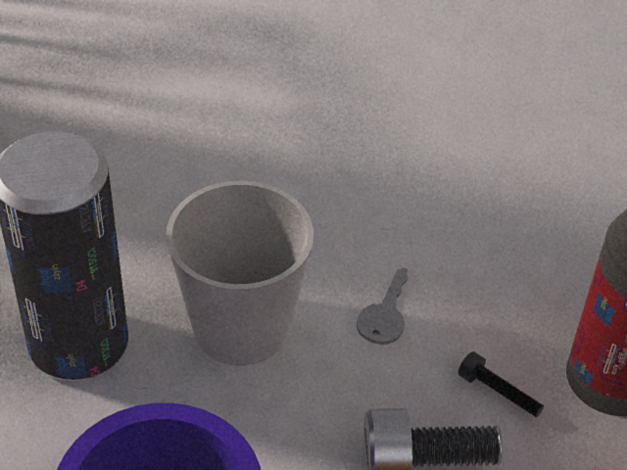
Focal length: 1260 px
What's nearer the camera in this picture, the spot at (336, 91) or the cup at pixel (240, 252)?
Answer: cup at pixel (240, 252)
How far away from the viewer does the bolt at pixel (424, 445) sit? [metres] Digits only.
Answer: 0.609
what's the real distance the key at pixel (384, 314) to the cup at pixel (240, 252)
[metres] Digits only.
Answer: 0.086
